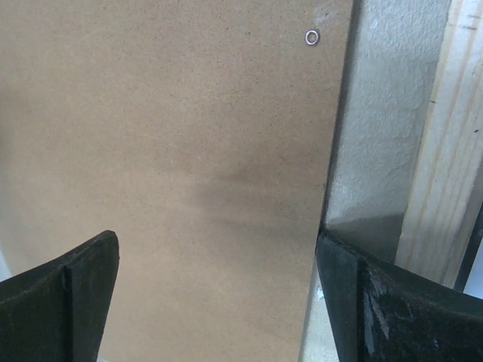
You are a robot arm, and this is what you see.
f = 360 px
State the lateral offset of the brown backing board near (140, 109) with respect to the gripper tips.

Left 36 millimetres

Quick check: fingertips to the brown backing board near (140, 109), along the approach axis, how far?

About 58 millimetres

